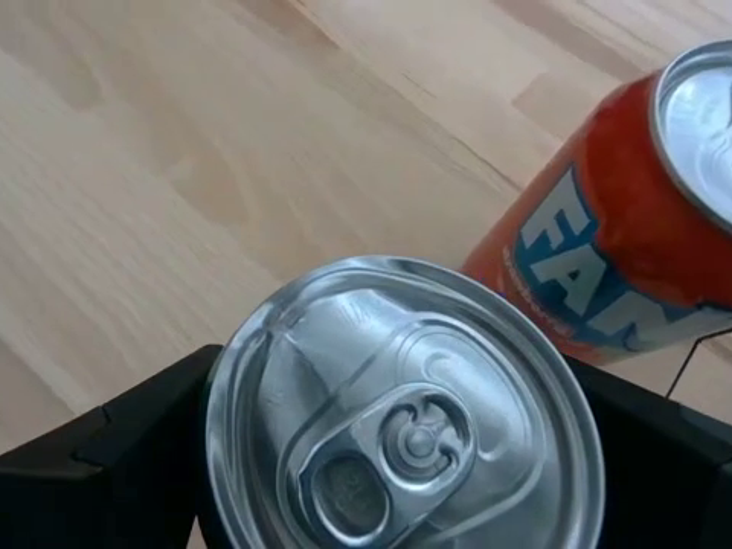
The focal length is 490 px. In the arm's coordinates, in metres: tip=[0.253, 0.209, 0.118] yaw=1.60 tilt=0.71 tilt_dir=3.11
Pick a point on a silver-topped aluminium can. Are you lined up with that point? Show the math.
Silver-topped aluminium can: at (404, 412)
Spot straight below the gripper: (380, 362)
Offset right in the image ≈ -0.002 m
Offset up in the image ≈ -0.014 m
Image right, in the arm's axes = (cos(yaw), sin(yaw)) = (cos(1.60), sin(1.60)) = (-0.029, 1.000)
Image up, in the arm's axes = (-sin(yaw), cos(yaw)) = (-1.000, -0.029)
Move = offset right · image right + offset up · image up = -0.002 · (-0.029, 1.000) + (-0.014) · (-1.000, -0.029) = (0.014, -0.002) m
Target = tip + move = (0.253, 0.209) + (0.014, -0.002) = (0.267, 0.207) m
Distance to move = √(0.014² + (-0.002)²) = 0.014 m
Lined up (within 0.02 m)? 0.014 < 0.02, so yes
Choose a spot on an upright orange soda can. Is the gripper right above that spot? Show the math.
Upright orange soda can: at (641, 229)
Spot straight below the gripper: (380, 362)
Offset right in the image ≈ 0.055 m
Offset up in the image ≈ 0.026 m
Image right, in the arm's axes = (cos(yaw), sin(yaw)) = (cos(1.60), sin(1.60)) = (-0.029, 1.000)
Image up, in the arm's axes = (-sin(yaw), cos(yaw)) = (-1.000, -0.029)
Move = offset right · image right + offset up · image up = 0.055 · (-0.029, 1.000) + 0.026 · (-1.000, -0.029) = (-0.028, 0.054) m
Target = tip + move = (0.253, 0.209) + (-0.028, 0.054) = (0.225, 0.263) m
Distance to move = √((-0.028)² + 0.054²) = 0.061 m
Lined up (within 0.02 m)? 0.061 ≥ 0.02, so no
